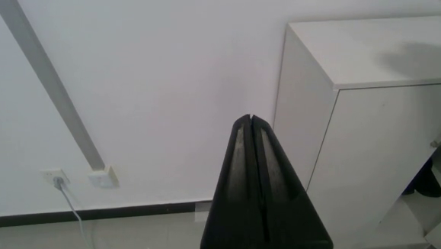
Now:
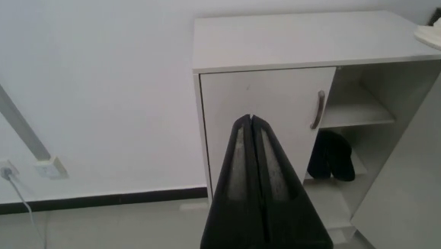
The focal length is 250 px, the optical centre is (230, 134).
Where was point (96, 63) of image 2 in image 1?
[170, 69]
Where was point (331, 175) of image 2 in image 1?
[415, 190]
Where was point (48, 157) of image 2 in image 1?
[102, 167]
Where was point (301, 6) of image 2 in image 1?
[402, 7]
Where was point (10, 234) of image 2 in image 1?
[59, 243]
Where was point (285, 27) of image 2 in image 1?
[398, 33]
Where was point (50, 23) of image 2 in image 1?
[129, 27]
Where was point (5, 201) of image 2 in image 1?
[53, 209]
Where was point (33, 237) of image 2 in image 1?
[83, 248]
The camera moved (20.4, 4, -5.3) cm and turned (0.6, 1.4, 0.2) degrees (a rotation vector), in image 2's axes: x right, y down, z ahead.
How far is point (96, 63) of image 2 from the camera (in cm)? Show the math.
Same point in image 1: (170, 69)
Lens distortion: small
Without the rotation = (170, 69) rotated by (-0.6, -1.4, -0.2) degrees = (163, 72)
Parallax in x = 163 - 96 = 67 px
Pixels from centre = 163 - 230 = -67 px
Depth = (focal length * move right - pixels from centre * move ahead) / parallax = (250 * 20.4 - (-67) * (-5.3)) / 67 = (5100 - 355.1) / 67 = 4744.9 / 67 = 70.8 cm
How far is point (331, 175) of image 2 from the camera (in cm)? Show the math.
Same point in image 1: (415, 190)
Lens distortion: small
Without the rotation = (415, 190) rotated by (-0.6, -1.4, -0.2) degrees = (406, 191)
Parallax in x = 406 - 331 = 75 px
Pixels from centre = 406 - 230 = 176 px
Depth = (focal length * move right - pixels from centre * move ahead) / parallax = (250 * 20.4 - 176 * (-5.3)) / 75 = (5100 - (-932.8)) / 75 = 6032.8 / 75 = 80.4 cm
